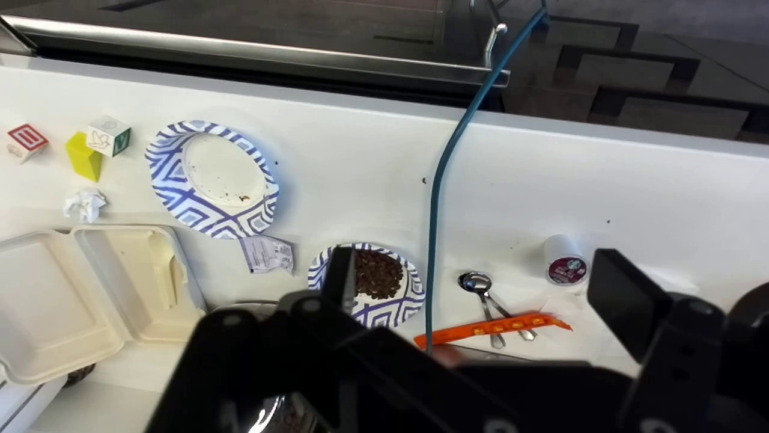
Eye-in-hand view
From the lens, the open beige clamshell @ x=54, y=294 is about 63.6 cm away.
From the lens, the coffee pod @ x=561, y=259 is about 48.1 cm away.
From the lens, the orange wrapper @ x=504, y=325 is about 59.2 cm away.
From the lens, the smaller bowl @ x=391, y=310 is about 59.2 cm away.
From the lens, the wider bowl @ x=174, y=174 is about 51.8 cm away.
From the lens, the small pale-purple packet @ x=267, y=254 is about 58.9 cm away.
